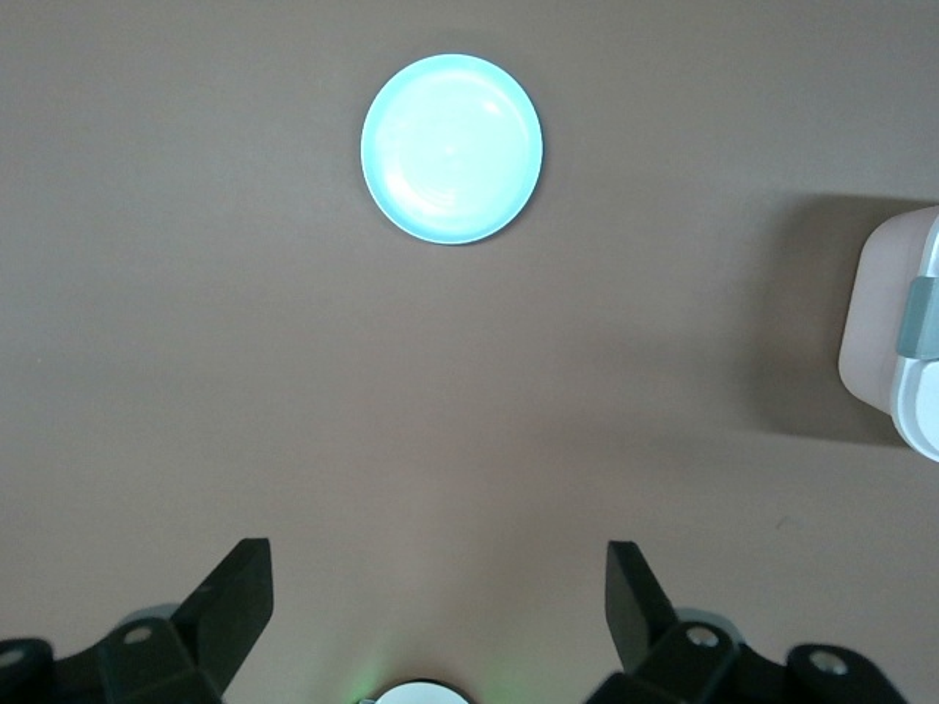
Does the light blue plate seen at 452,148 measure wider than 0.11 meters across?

yes

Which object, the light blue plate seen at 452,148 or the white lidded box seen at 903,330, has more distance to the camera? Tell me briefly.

Probably the light blue plate.

